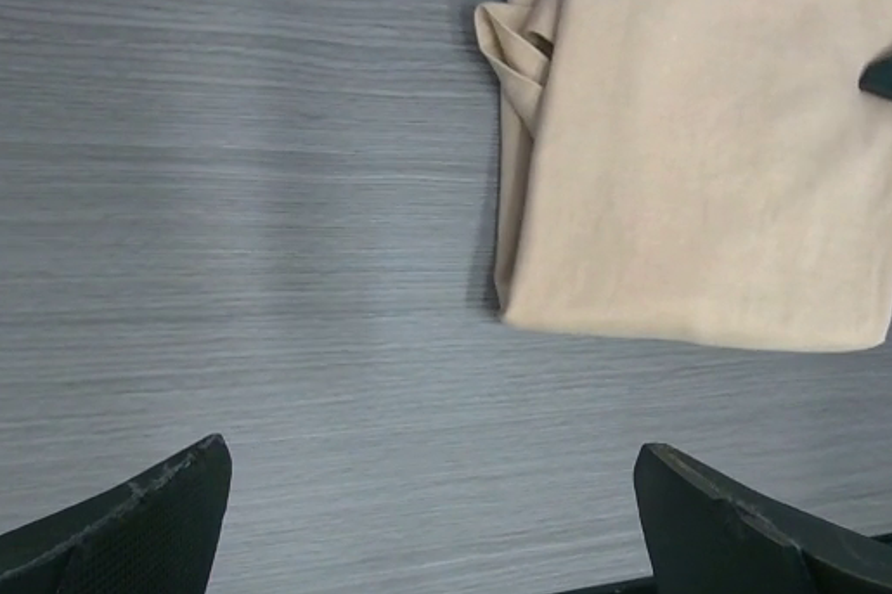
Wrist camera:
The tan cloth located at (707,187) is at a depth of 333 mm.
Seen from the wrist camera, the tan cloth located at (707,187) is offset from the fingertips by 130 mm right.
